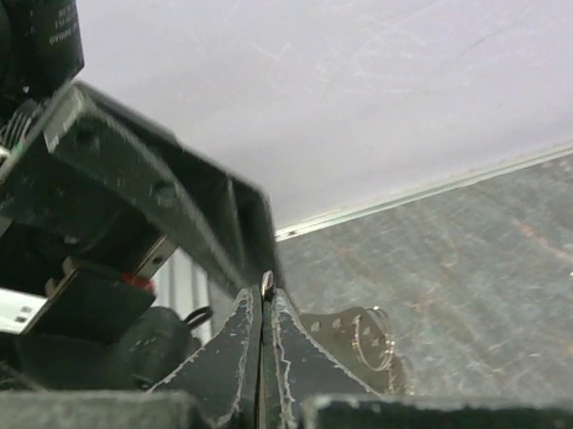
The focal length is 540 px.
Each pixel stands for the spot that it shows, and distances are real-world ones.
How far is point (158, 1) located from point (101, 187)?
0.430m

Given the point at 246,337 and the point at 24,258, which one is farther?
the point at 24,258

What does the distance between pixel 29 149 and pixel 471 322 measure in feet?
1.495

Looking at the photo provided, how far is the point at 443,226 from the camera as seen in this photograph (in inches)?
25.18

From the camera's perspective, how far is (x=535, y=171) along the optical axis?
678mm

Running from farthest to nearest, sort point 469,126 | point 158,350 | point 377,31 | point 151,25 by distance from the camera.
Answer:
1. point 469,126
2. point 377,31
3. point 151,25
4. point 158,350

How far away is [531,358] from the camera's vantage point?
1.578 feet

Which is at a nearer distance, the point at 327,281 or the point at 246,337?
the point at 246,337

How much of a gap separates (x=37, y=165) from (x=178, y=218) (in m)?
0.053

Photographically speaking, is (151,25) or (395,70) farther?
(395,70)

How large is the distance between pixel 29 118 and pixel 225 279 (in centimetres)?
12.8

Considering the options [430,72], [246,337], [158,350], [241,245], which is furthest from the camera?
[430,72]

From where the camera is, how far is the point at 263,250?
232 millimetres

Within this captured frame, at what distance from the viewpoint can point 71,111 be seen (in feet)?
0.571

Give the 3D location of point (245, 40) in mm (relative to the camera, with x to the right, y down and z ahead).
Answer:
(-48, -198, 615)

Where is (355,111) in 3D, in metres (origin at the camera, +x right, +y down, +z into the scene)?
(0.087, -0.131, 0.694)

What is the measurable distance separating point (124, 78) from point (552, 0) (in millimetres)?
512

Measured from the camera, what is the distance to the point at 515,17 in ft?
2.151

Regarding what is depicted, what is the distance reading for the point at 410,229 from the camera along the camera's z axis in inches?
25.50

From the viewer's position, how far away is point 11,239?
0.708ft

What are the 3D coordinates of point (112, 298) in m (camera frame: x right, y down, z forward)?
(-0.082, 0.040, 0.249)

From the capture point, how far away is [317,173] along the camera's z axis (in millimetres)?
739

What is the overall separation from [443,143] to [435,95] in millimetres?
76
